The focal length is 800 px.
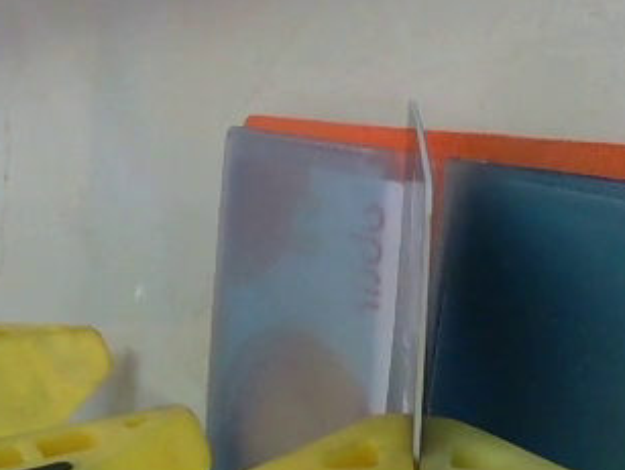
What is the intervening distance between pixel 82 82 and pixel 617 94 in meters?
0.23

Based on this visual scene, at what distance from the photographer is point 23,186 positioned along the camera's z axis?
0.36 m

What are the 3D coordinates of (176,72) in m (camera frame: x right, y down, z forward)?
(-0.039, -0.047, 0.235)

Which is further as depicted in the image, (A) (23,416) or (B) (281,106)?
(A) (23,416)

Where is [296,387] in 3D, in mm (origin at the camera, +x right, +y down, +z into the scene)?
(-3, 30, 161)

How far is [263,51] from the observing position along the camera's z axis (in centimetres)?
19.3

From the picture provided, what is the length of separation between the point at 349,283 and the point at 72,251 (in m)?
0.19

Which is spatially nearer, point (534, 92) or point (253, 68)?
point (534, 92)

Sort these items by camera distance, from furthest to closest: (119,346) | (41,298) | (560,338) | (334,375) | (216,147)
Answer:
(41,298) > (119,346) > (216,147) > (334,375) > (560,338)

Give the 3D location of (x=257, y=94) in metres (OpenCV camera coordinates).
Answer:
(-0.013, -0.034, 0.196)

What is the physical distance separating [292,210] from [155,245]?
9.2 cm

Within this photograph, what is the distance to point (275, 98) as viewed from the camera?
18.8 cm

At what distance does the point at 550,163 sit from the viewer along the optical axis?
11.8 cm

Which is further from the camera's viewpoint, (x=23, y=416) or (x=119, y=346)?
(x=119, y=346)

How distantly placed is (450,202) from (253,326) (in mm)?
69

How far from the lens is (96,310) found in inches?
11.11

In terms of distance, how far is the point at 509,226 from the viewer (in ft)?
0.36

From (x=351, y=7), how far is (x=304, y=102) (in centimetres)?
2.5

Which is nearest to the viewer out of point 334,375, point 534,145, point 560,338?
point 560,338

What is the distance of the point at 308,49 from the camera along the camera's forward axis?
17.7 centimetres

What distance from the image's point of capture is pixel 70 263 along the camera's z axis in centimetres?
30.6

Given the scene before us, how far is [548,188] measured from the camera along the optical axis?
0.339 ft
